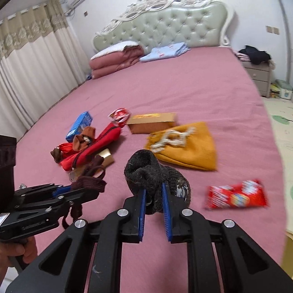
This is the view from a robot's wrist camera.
**Distance of the point at <55, 198> from the lens?**
about 12.0cm

**Where along the depth axis is the red pencil case at <95, 146>, counting from the camera?**
about 30.6cm

**Where along the depth axis is the crumpled red-white wrapper at <120, 115>, counting from the camera?**
about 43.0cm

